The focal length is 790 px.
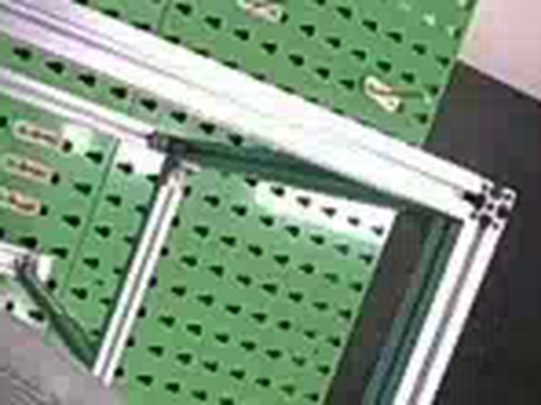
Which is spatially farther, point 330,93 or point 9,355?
point 330,93

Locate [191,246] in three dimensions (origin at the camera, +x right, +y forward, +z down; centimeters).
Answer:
(-12.5, 122.7, 6.9)

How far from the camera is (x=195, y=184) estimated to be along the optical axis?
1216 mm

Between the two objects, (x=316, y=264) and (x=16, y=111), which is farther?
(x=316, y=264)

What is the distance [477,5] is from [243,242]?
56.0 centimetres

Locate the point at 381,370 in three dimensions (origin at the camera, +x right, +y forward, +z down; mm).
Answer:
(50, 384, 79)

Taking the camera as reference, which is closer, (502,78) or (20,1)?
(20,1)

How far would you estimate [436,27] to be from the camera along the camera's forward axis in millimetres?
1381

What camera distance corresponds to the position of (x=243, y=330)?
1.29 m

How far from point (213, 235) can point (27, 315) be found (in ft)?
1.03

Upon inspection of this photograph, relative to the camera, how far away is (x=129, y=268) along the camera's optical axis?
0.72m

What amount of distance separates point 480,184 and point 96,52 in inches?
7.24

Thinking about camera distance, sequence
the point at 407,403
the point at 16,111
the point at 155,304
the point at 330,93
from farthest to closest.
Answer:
the point at 330,93 > the point at 155,304 > the point at 16,111 > the point at 407,403

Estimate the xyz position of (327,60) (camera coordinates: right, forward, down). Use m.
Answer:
(0.082, 1.295, -0.223)

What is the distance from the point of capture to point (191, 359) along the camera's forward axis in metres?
1.25

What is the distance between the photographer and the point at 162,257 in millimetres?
1211

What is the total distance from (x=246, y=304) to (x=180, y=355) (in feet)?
0.44

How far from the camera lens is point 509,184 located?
157.8 centimetres

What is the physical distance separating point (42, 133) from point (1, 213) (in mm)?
130

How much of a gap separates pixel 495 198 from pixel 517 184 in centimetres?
125.6

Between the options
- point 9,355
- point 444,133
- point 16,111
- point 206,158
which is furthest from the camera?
point 444,133

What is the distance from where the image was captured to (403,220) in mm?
1435

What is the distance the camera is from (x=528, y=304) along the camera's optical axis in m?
1.64
